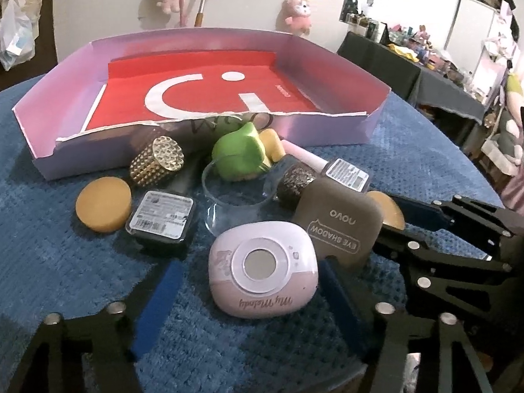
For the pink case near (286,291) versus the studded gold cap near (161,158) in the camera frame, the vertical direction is down.
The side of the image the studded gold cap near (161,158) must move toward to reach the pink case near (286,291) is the right.
